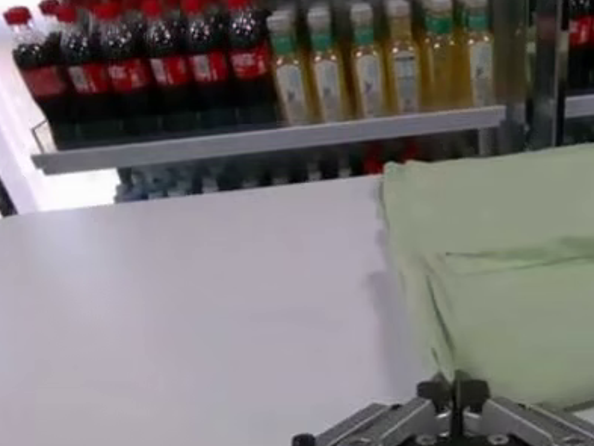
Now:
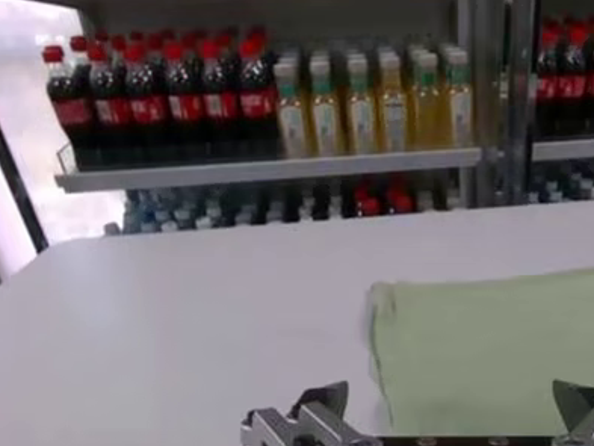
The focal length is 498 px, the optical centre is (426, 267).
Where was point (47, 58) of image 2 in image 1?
[10, 19]
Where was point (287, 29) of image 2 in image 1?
out of view
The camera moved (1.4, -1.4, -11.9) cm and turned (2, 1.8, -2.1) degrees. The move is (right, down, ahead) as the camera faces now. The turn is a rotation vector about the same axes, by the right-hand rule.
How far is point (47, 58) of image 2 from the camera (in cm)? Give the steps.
Match in image 1: (10, 19)
Lens distortion: small
Corrected for the turn = (10, 19) rotated by (-2, -1.8, 2.1) degrees = (0, 19)
Disparity in x = 0 - 47 = -47 px
Pixels from centre = 0 - 426 = -426 px
Depth = (focal length × move right - pixels from centre × move ahead) / disparity = (498 × 1.4 - (-426) × (-11.9)) / (-47) = (697.2 - 5069.4) / (-47) = -4372.2 / (-47) = 93.0 cm
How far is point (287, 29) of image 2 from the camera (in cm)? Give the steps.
Match in image 1: out of view, so can't triangulate
Depth by eye ≈ 125.0 cm
